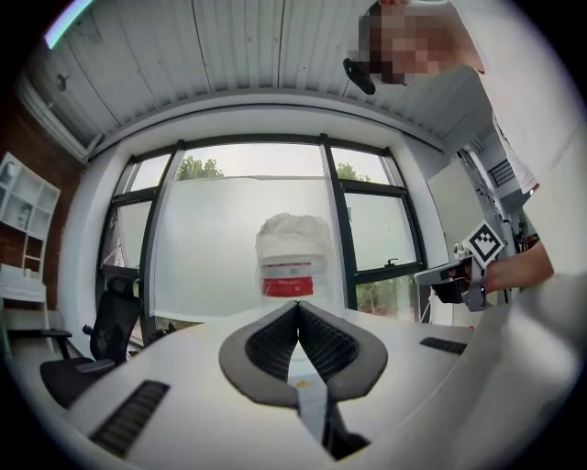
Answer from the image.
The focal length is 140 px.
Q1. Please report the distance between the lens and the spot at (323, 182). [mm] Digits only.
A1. 1275

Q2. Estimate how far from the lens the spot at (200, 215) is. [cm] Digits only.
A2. 106.4

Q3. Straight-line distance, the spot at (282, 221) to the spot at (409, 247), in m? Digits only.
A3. 1.420

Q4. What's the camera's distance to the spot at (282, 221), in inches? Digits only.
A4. 16.3

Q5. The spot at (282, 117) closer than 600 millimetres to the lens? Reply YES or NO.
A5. NO

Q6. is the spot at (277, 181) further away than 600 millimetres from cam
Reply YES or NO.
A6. YES

